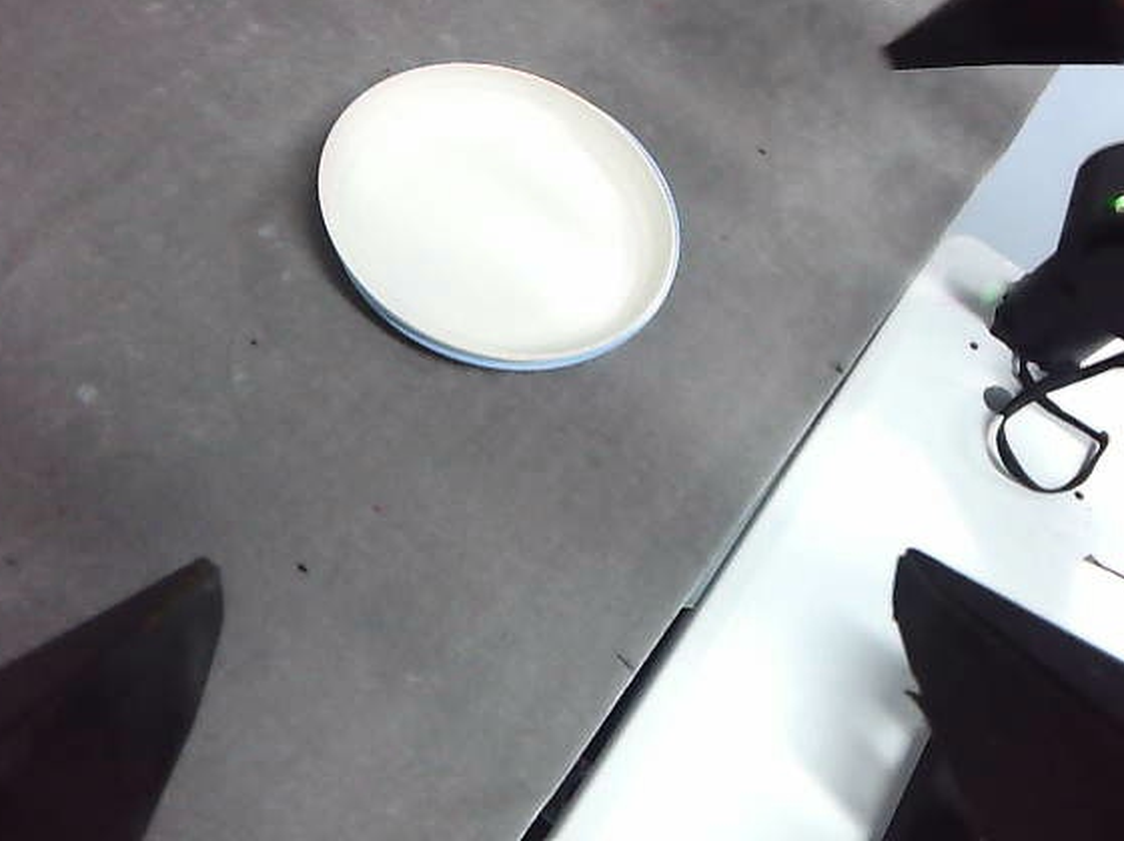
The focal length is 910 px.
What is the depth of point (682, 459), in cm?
49.9
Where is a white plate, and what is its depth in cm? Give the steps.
Position in the image: (497, 211)
Edge pixels: (327, 135), (662, 302)
Size in pixels = √((662 - 327)² + (302 - 135)²) = 374 px
Actual size ≈ 21.1 cm
Depth = focal length · actual size / size in pixels = 910 · 21.1 / 374 = 51.3 cm
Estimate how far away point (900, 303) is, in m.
0.58
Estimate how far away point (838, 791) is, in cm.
43.3
